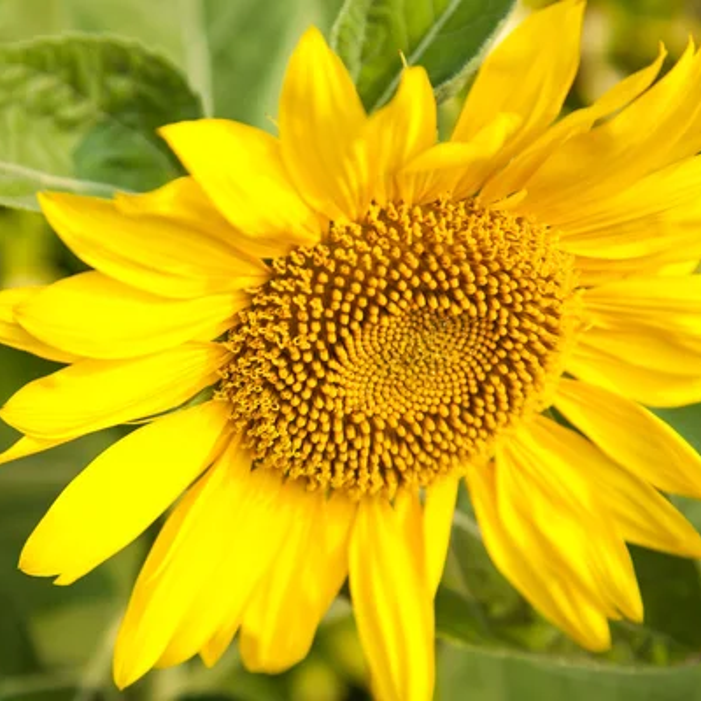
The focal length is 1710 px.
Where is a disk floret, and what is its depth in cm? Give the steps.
Position in the image: (398, 344)
Edges: (240, 428), (570, 260)
Size in pixels = sqrt((570 - 240)^2 + (428 - 260)^2) = 370 px
Real size ≈ 10.3 cm
Distance from the camera = focal length * real size / size in pixels = 1710 * 10.3 / 370 = 47.6 cm
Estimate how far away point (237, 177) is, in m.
0.406
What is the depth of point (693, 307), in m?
0.450
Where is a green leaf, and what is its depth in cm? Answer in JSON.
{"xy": [35, 121], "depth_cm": 46.1}
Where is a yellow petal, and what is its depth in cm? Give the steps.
Position in the image: (181, 566)
Edges: (118, 684), (242, 451)
Size in pixels = sqrt((242 - 118)^2 + (684 - 451)^2) = 264 px
Real size ≈ 7.1 cm
Distance from the camera = focal length * real size / size in pixels = 1710 * 7.1 / 264 = 46.0 cm
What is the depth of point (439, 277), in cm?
46.2
